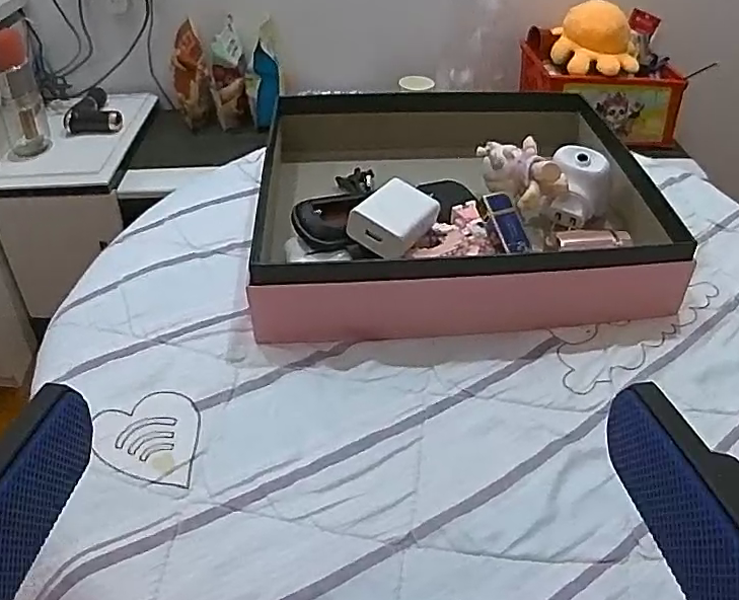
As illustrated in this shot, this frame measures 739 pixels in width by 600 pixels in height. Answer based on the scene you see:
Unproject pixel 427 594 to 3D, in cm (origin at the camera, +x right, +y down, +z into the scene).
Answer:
(2.6, 13.2, 25.7)

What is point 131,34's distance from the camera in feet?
4.02

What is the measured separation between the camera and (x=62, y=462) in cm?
9.8

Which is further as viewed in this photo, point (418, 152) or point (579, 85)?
point (579, 85)

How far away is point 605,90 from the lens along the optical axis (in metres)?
1.13

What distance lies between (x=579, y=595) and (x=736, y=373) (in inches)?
7.33

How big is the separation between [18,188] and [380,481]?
104.0cm

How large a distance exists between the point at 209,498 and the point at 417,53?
3.952ft

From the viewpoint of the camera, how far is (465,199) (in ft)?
1.54

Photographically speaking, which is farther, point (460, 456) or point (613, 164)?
point (613, 164)

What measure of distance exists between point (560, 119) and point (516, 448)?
33.8 centimetres

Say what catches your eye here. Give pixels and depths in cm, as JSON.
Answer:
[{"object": "round table", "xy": [411, 515], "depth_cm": 29.0}, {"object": "white charger cube", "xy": [392, 218], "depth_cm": 38.7}, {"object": "pink tray", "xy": [466, 297], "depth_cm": 36.6}]

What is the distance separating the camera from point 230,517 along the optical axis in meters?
0.28

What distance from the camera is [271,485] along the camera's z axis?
0.30 meters

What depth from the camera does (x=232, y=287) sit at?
16.29 inches

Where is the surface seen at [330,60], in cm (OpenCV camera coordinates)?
(-8.3, -52.4, 130.0)

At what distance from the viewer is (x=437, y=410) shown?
1.117 feet

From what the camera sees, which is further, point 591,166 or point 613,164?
point 613,164
